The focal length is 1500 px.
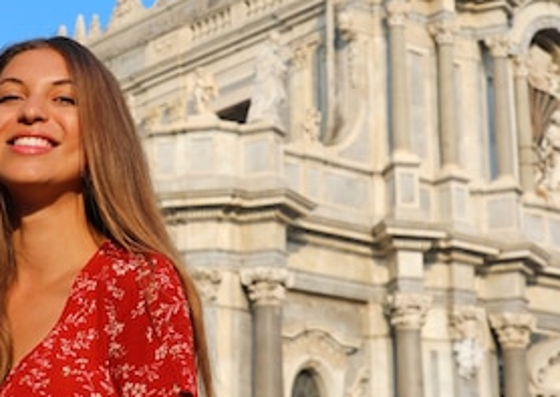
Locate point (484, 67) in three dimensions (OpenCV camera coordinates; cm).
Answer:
(374, -241, 2785)

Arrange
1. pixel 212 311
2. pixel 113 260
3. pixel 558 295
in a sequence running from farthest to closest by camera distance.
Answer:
pixel 558 295 → pixel 212 311 → pixel 113 260

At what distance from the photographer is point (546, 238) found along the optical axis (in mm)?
28085

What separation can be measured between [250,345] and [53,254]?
1988 centimetres

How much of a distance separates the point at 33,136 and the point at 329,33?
23.9 meters

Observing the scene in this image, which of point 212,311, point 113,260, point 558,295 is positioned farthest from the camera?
point 558,295

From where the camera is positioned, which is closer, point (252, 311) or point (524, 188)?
point (252, 311)

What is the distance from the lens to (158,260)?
119 inches

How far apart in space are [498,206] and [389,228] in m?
2.77

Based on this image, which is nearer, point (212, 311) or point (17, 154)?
point (17, 154)

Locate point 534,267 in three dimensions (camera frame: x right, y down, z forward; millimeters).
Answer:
(4435, 1187, 26779)

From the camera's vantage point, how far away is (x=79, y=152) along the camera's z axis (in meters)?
3.21

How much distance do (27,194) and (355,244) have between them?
22205 millimetres

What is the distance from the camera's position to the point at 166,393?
9.31 feet

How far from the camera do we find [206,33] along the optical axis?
29.6m

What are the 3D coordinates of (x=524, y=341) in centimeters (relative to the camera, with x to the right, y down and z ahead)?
(417, 244, 2629)

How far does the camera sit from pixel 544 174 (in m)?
29.1

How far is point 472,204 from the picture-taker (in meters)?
26.7

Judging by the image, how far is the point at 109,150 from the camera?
315 cm

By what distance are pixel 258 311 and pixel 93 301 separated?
20.0 metres

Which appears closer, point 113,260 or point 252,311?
point 113,260

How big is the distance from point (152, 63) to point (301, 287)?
26.6ft

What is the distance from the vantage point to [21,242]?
10.8ft
